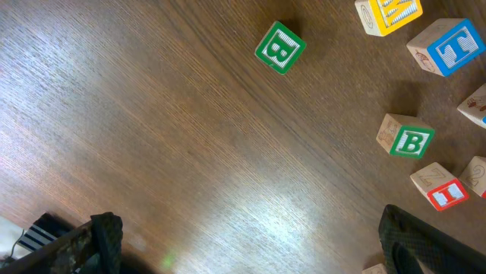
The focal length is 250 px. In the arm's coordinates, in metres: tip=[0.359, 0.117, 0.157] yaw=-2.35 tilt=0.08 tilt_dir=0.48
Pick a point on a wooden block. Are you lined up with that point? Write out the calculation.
Wooden block: at (448, 45)
Going straight down, the gripper lands at: (256, 102)
Gap right in the picture: about 0.142 m
Gap up in the picture: about 0.059 m
Picture right, in the arm's axes = (cos(yaw), sin(yaw)) = (cos(-2.35), sin(-2.35)) = (-0.703, -0.711)
Picture up, in the arm's axes = (-sin(yaw), cos(yaw)) = (0.711, -0.703)
Move = gap right * picture right + gap up * picture up = 0.142 * (-0.703, -0.711) + 0.059 * (0.711, -0.703) = (-0.058, -0.142) m
Goal = tip + move = (0.359, 0.117) + (-0.058, -0.142) = (0.301, -0.025) m
Length of the move = sqrt((-0.058)^2 + (-0.142)^2) = 0.153 m
Lined up (within 0.02 m)? 0.153 >= 0.02, so no
